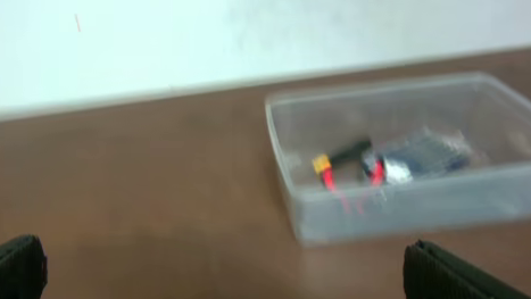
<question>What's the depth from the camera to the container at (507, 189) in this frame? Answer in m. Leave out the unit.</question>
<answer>0.38</answer>
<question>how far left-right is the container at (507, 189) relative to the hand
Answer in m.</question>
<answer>right by 0.29</answer>
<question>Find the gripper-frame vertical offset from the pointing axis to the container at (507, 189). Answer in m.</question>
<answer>down by 0.15</answer>
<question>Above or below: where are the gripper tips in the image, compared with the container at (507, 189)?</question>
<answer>below</answer>
